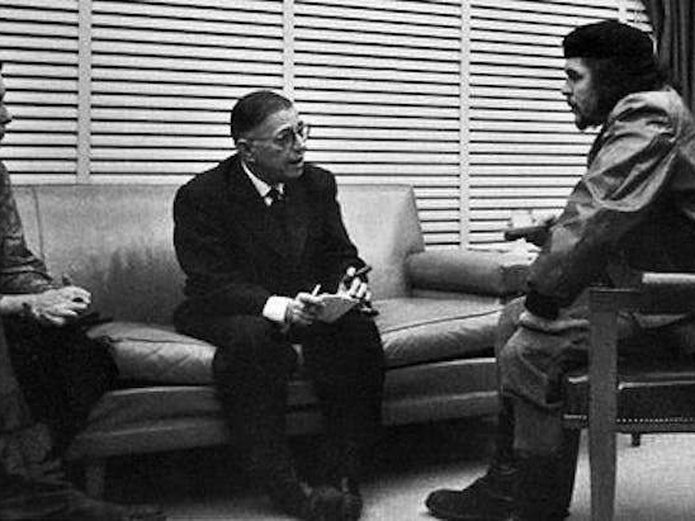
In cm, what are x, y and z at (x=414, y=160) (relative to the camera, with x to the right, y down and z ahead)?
(31, -47, 549)

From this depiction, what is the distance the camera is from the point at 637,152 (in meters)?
3.06

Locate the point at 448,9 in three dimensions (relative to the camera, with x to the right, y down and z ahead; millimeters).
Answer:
(480, -1196, 5548)

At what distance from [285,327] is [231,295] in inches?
8.7

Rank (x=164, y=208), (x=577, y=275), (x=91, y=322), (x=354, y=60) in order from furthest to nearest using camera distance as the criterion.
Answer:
1. (x=354, y=60)
2. (x=164, y=208)
3. (x=91, y=322)
4. (x=577, y=275)

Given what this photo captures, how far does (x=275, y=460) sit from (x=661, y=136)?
1.48 meters

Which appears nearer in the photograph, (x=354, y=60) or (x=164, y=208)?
(x=164, y=208)

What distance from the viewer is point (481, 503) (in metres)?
3.58

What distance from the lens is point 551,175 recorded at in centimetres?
605

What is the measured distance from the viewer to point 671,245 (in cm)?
321

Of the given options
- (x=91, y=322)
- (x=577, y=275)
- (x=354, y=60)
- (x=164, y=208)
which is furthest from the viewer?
(x=354, y=60)

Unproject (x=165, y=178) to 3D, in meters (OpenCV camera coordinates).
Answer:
(-0.76, -0.34, 4.84)

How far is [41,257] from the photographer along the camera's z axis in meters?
4.11

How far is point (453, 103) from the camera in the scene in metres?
5.62

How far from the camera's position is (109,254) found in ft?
13.9

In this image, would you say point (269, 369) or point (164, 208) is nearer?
point (269, 369)

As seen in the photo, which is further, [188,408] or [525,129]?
[525,129]

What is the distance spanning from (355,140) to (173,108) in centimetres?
91

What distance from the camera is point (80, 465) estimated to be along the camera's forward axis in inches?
145

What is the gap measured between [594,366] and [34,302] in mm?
1561

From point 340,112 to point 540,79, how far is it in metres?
1.26

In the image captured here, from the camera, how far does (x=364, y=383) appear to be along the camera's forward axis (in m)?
3.72

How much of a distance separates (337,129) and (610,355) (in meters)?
2.51
